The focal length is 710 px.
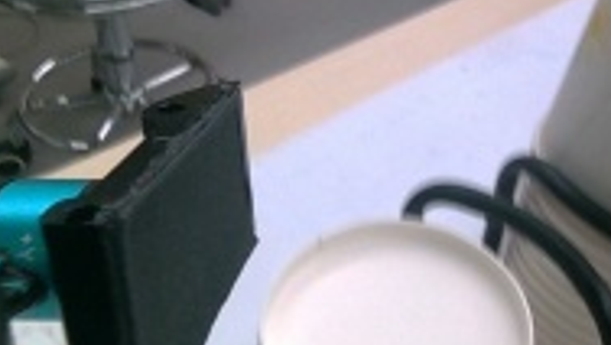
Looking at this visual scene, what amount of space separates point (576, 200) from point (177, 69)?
52.40 inches

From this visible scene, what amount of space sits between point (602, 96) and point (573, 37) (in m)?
0.343

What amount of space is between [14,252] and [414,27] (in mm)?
464

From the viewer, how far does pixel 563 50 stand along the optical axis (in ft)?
1.517

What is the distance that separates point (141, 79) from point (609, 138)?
130.5 cm

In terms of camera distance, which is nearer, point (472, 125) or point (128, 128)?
point (472, 125)

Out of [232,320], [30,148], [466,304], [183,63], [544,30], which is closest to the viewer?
[466,304]

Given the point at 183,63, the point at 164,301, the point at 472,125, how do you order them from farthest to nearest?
the point at 183,63
the point at 472,125
the point at 164,301

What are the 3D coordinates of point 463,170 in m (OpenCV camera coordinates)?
(0.084, -0.001, 0.370)

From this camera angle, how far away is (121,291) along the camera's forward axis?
0.075 meters

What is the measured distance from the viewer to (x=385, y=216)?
0.347 m

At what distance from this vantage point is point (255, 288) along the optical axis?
1.043ft

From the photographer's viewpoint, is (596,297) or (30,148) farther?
(30,148)

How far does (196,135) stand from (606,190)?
117 mm

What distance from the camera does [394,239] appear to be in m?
0.157

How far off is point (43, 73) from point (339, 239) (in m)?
1.353

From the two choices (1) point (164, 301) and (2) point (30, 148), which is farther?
(2) point (30, 148)

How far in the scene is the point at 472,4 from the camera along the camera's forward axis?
0.544 meters

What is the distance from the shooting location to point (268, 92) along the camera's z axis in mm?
457

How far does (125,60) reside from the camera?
1341mm

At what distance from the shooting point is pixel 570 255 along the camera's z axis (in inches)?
6.05

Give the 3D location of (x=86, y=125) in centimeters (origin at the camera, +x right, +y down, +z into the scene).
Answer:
(-38.4, -8.8, 135.9)

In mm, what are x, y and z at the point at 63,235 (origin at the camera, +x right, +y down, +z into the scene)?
(-23, 6, 74)
